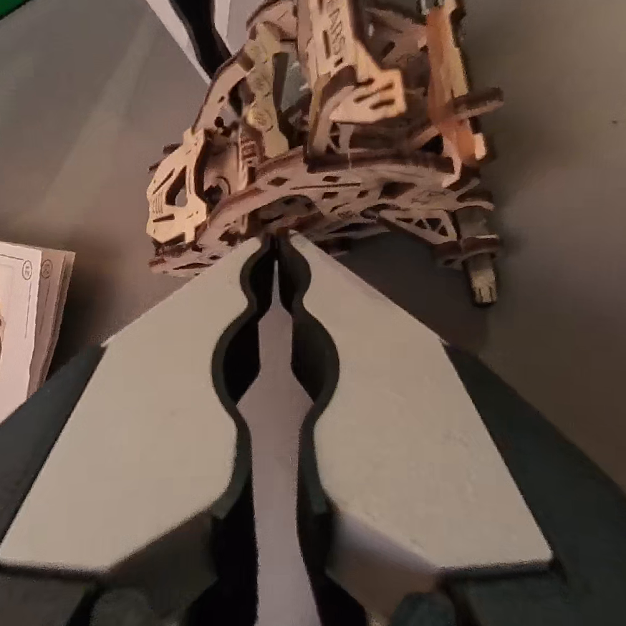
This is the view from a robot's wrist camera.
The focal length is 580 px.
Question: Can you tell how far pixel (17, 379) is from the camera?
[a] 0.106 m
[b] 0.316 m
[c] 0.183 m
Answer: [c] 0.183 m

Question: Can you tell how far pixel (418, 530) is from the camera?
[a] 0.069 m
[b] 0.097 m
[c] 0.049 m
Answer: [a] 0.069 m

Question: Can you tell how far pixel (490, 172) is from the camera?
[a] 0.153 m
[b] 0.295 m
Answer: [a] 0.153 m

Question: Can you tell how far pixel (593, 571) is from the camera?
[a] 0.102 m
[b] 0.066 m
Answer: [b] 0.066 m

